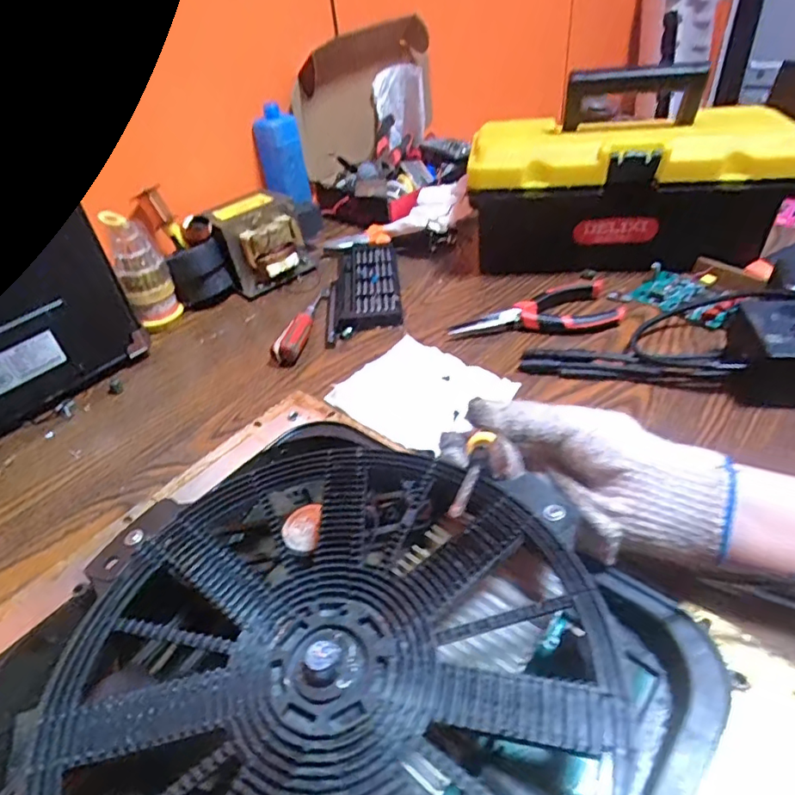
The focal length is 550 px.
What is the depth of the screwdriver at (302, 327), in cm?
54.1
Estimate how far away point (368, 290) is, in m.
0.567
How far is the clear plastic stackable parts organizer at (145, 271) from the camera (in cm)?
54.4
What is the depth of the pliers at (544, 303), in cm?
51.2
